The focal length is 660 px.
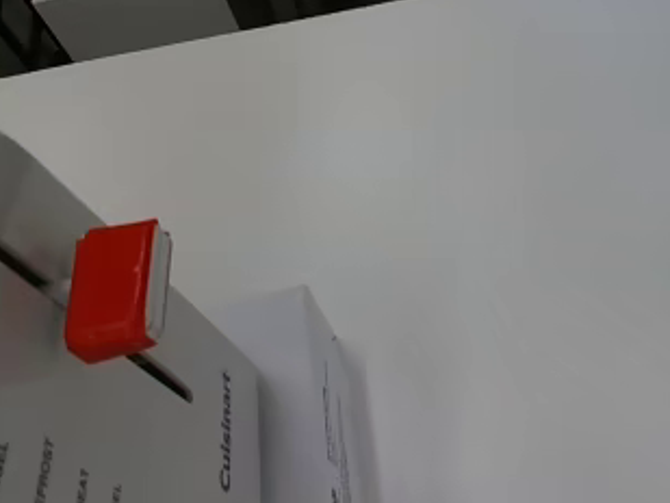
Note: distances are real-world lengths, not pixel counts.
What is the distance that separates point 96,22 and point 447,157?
117.7 cm

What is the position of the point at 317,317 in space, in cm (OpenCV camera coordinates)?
(-0.9, 3.3, 32.5)

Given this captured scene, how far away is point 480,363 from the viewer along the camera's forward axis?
0.33 meters

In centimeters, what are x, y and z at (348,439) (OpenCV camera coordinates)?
(0.6, 8.8, 31.0)

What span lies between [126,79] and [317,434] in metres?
0.40

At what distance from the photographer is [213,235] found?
0.43m

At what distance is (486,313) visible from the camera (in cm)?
34.8

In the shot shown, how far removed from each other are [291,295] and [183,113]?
0.836 ft

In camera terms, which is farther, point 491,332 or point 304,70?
point 304,70

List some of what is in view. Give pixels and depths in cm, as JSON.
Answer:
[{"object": "red lever", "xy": [118, 287], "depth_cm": 15.4}]

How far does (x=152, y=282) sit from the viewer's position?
0.16m

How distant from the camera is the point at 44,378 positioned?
148 mm

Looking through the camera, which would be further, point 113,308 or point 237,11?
point 237,11

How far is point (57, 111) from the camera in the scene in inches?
21.82

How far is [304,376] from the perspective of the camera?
11.17 inches

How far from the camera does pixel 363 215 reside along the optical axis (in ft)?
1.33

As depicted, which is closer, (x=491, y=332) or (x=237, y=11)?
(x=491, y=332)

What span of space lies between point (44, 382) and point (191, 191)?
0.32 metres
